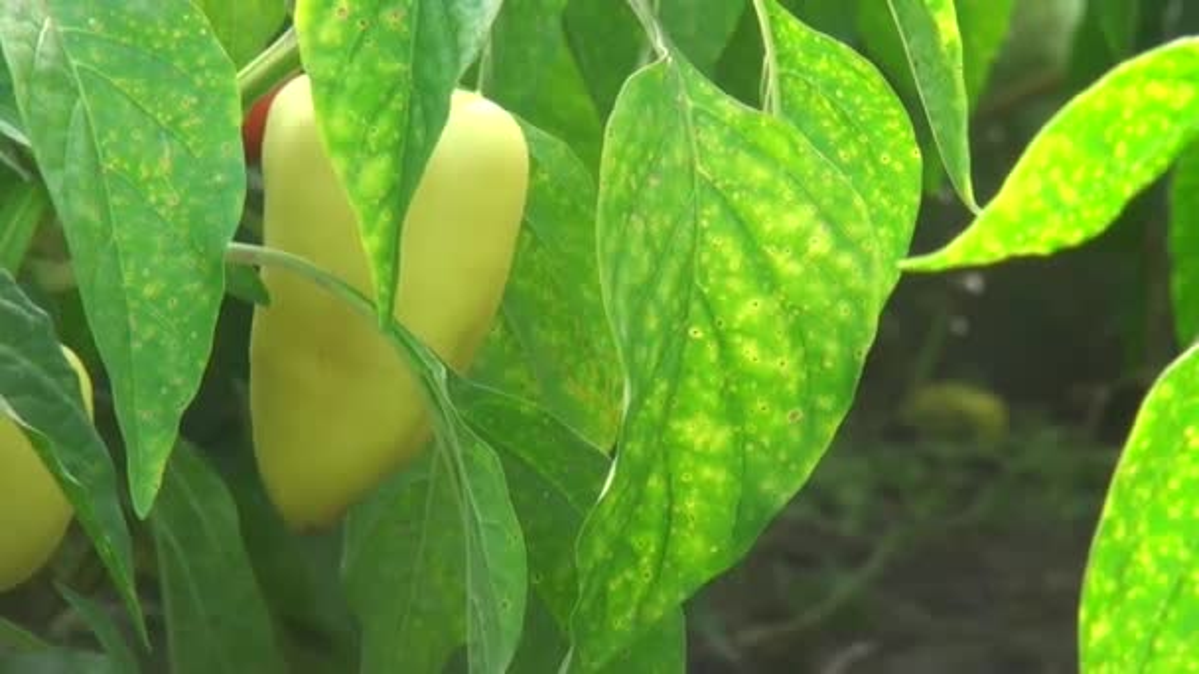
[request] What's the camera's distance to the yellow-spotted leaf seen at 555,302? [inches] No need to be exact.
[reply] 38 inches
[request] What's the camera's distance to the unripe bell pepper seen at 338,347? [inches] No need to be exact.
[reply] 36 inches
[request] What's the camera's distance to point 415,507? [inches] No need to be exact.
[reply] 39 inches
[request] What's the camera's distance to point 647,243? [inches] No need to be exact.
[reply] 33 inches
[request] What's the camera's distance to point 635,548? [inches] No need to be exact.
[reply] 33 inches
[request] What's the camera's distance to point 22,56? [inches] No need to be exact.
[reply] 32 inches
